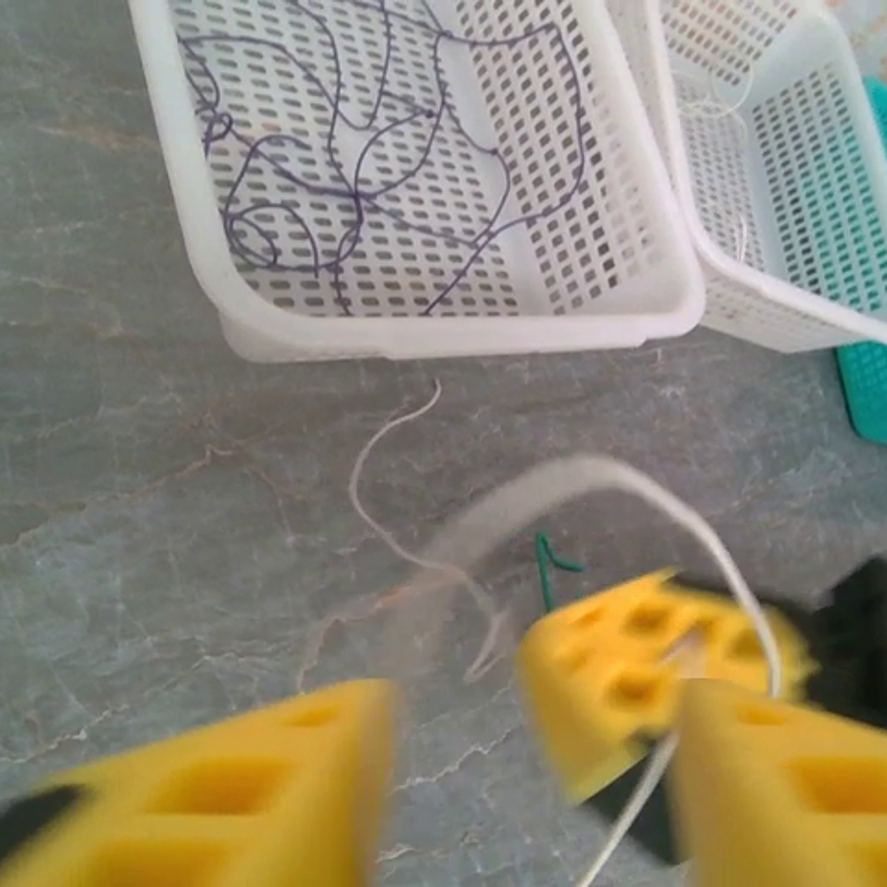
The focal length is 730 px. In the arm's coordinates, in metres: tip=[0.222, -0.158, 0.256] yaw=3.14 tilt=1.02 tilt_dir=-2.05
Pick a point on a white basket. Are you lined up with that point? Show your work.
White basket: pixel (481, 207)
Where the gripper would land if lowered vertically: (164, 744)
Error right in the image ~ 0.128 m
Error up in the image ~ 0.314 m
Image right, in the arm's axes = (cos(yaw), sin(yaw)) = (cos(3.14), sin(3.14)) = (-1.000, 0.002)
Image up, in the arm's axes = (-sin(yaw), cos(yaw)) = (-0.002, -1.000)
Move = error right * image right + error up * image up = 0.128 * (-1.000, 0.002) + 0.314 * (-0.002, -1.000) = (-0.129, -0.314) m
New position = tip + move = (0.222, -0.158) + (-0.129, -0.314) = (0.093, -0.472) m
Length of the move = sqrt((-0.129)**2 + (-0.314)**2) = 0.339 m
Lined up (within 0.02 m)? 0.339 >= 0.02, so no
